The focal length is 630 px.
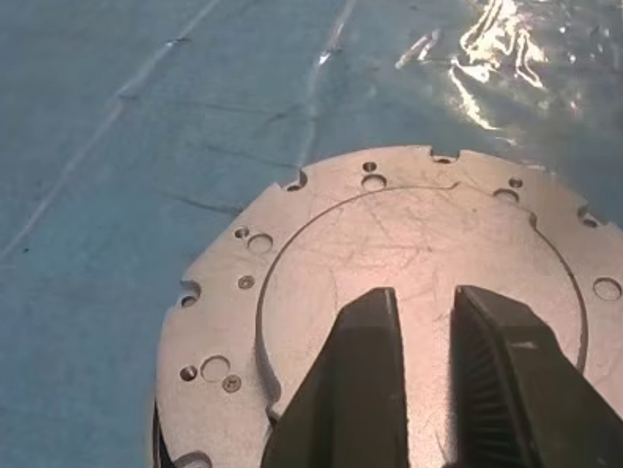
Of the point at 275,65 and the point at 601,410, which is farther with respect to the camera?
the point at 275,65

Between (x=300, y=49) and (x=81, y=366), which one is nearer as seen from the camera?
(x=81, y=366)

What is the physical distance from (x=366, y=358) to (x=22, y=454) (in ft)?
0.328

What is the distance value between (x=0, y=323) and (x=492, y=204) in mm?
126

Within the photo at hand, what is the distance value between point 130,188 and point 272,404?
0.110 meters

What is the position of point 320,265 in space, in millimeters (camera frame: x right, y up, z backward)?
(2, -6, -112)

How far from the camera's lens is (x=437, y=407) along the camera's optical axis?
9.0 centimetres

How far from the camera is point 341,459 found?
62 mm

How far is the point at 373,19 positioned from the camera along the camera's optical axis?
0.741 ft

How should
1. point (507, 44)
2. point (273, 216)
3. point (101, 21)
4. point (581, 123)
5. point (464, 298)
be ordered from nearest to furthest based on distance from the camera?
point (464, 298) < point (273, 216) < point (581, 123) < point (507, 44) < point (101, 21)

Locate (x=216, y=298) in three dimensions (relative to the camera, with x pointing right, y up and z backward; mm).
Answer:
(-17, -12, -113)

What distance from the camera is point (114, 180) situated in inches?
7.51

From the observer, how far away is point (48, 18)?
0.251 metres

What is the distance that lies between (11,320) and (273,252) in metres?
0.085

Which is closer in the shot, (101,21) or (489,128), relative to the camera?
(489,128)

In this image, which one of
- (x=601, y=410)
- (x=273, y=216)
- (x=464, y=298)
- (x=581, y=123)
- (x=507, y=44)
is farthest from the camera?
(x=507, y=44)

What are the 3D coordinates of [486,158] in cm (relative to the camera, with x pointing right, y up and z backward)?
(3.7, 1.6, -13.1)

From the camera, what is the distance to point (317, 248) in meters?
0.115

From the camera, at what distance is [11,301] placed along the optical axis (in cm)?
16.6

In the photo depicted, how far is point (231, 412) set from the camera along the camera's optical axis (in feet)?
0.324

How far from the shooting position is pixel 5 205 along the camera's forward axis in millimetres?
190

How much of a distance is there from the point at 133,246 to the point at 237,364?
0.081 metres
